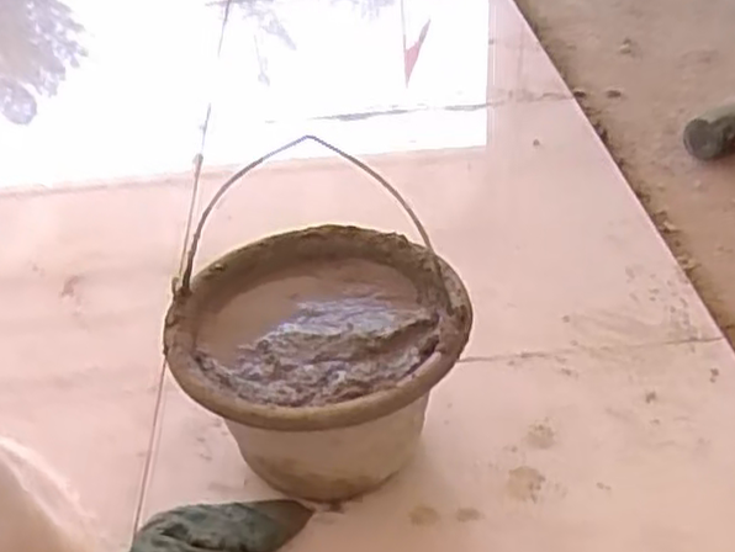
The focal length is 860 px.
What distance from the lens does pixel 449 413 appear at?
0.843 metres

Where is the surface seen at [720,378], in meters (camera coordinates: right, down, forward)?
(0.358, 0.104, 0.870)

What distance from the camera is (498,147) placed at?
132.3cm

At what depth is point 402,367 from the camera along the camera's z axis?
0.697 metres

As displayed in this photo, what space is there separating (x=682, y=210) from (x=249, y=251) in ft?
2.113

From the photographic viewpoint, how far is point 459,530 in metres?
0.751

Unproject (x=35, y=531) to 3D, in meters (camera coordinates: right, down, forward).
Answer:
(-0.102, 0.079, 0.267)

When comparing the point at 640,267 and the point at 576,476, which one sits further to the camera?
the point at 640,267

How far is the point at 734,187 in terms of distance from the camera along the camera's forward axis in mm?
1193

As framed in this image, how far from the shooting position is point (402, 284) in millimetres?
790

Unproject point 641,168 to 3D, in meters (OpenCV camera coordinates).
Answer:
(0.402, -0.158, 1.252)

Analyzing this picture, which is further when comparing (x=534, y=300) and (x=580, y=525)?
(x=534, y=300)

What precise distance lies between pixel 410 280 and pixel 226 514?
0.862 ft

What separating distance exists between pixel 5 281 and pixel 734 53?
124.1 centimetres

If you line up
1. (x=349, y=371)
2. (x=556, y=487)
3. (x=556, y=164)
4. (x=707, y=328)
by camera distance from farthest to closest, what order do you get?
(x=556, y=164) > (x=707, y=328) > (x=556, y=487) > (x=349, y=371)

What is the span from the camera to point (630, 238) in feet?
3.414

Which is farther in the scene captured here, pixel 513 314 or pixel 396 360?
pixel 513 314

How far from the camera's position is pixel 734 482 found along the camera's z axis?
76.5cm

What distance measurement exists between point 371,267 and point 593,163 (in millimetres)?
524

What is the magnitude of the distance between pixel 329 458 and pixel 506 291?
35.9cm

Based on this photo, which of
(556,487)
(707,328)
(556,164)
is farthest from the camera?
(556,164)

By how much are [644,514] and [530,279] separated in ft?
1.085

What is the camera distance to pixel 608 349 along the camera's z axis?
0.908 meters
